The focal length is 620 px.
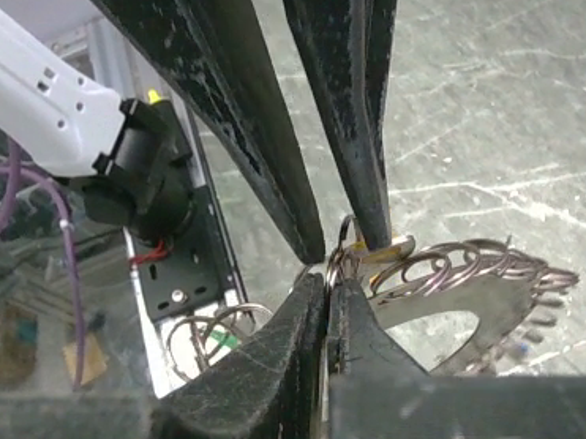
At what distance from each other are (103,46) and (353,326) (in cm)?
69.2

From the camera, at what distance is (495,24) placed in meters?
0.599

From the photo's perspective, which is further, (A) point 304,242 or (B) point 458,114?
(B) point 458,114

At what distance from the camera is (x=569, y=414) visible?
0.105ft

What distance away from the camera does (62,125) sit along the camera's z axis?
0.421 metres

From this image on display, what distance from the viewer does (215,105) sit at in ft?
0.397

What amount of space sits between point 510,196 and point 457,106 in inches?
4.18

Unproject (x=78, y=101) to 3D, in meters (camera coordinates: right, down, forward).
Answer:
(-0.142, -0.078, 0.427)

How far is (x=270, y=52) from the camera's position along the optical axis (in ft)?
2.182

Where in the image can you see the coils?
[471,267]

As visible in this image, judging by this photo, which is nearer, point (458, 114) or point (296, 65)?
point (458, 114)

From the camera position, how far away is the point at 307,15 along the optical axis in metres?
0.108

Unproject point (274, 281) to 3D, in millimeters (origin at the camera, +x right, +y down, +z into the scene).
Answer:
(-15, 54, 550)

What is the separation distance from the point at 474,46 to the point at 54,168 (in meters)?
0.397

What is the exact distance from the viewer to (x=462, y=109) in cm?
56.9

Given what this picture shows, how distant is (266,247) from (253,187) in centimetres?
43.1

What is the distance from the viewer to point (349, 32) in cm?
11.1

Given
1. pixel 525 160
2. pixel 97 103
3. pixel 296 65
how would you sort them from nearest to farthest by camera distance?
pixel 97 103, pixel 525 160, pixel 296 65
